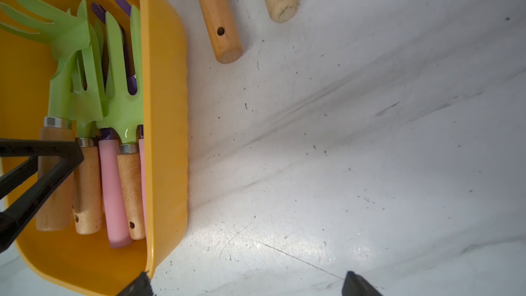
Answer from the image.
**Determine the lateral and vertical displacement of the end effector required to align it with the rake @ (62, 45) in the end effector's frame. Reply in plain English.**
Approximately 169 mm to the left and 96 mm up.

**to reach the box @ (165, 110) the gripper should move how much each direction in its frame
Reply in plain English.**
Shift 63 mm to the left, 55 mm up and 89 mm forward.

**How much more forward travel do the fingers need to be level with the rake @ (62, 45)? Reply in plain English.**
Approximately 146 mm.

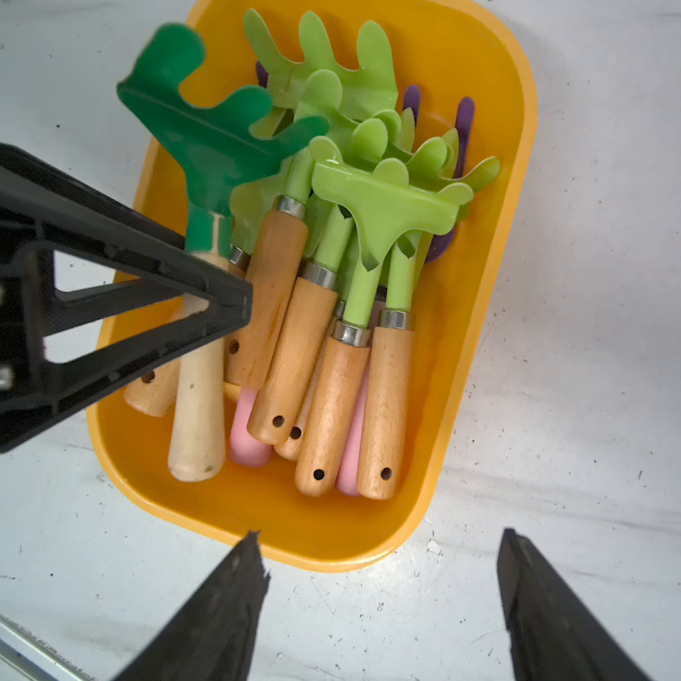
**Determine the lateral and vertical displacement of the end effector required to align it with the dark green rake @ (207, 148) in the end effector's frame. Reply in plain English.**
Approximately 76 mm to the left and 84 mm up.

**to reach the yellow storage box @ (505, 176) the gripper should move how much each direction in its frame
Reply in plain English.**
Shift 51 mm to the right, 73 mm up and 121 mm forward.

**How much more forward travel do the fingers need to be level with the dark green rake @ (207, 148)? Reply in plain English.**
Approximately 113 mm.

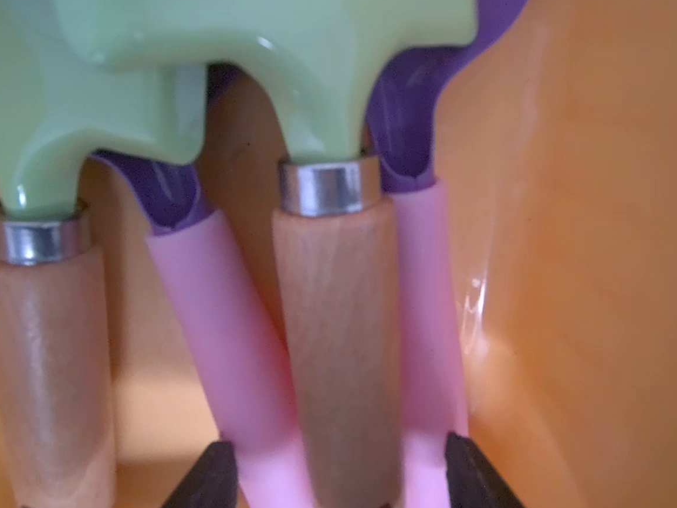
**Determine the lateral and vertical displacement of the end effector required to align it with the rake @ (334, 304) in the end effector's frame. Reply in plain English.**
Approximately 1 mm to the right and 46 mm up.

